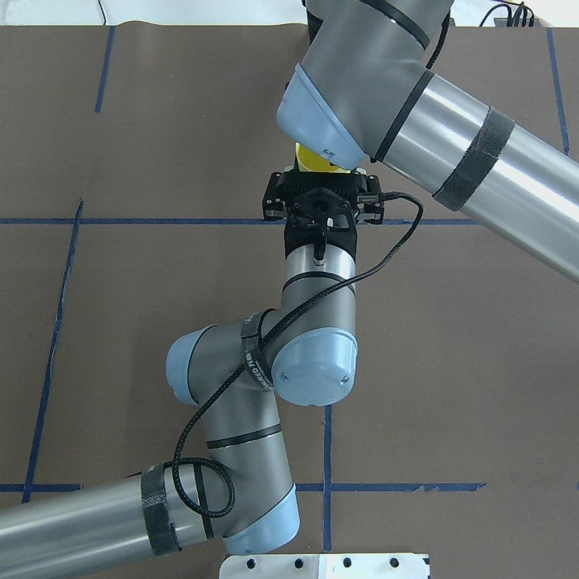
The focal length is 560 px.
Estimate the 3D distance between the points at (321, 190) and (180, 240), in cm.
42.1
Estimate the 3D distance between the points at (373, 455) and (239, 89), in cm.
65.6
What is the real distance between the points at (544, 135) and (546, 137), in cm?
0.6
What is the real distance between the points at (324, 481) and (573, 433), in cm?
35.3
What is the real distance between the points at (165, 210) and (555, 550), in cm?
74.9
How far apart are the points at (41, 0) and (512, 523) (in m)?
1.343
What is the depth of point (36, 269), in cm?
86.2
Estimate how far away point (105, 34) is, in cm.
102.8
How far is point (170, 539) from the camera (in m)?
0.510
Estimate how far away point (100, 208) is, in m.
0.900
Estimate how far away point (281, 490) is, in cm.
53.9
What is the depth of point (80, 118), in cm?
97.1
